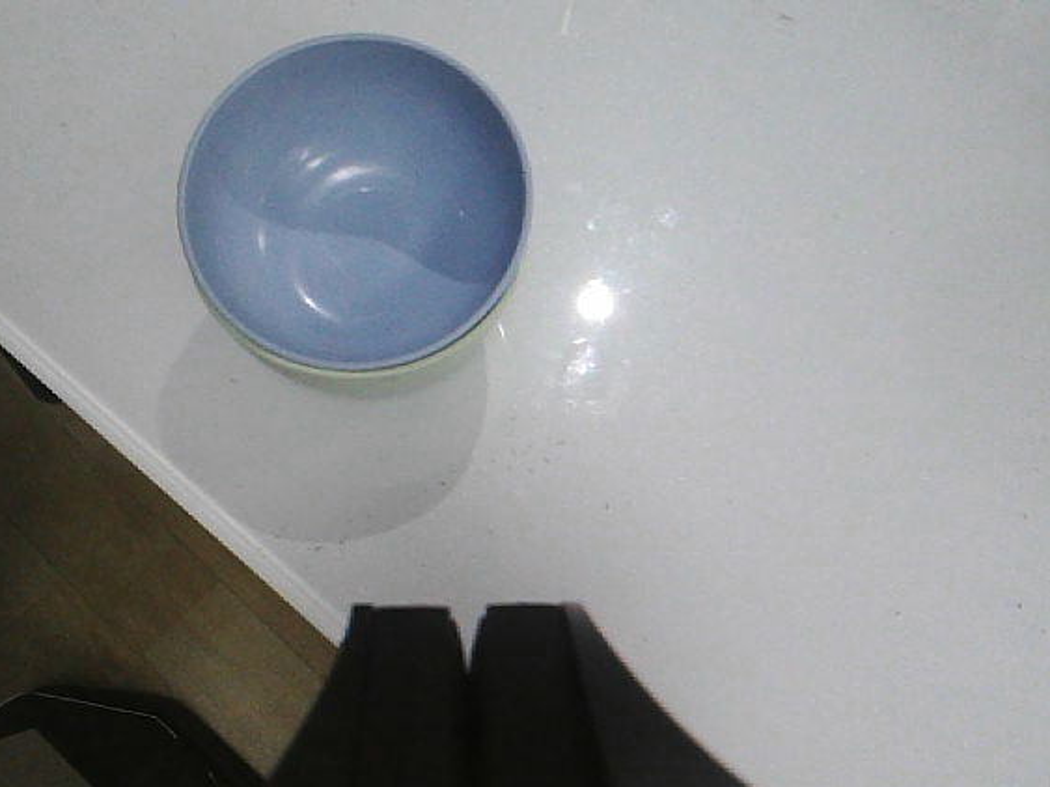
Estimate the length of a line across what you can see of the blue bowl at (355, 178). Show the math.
Real size ≈ 13.4 cm
Edge pixels: (179, 204), (528, 204)
Size in pixels = 528 - 179 = 349 px
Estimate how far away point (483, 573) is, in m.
0.37
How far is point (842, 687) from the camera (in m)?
0.36
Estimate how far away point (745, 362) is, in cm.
41.2
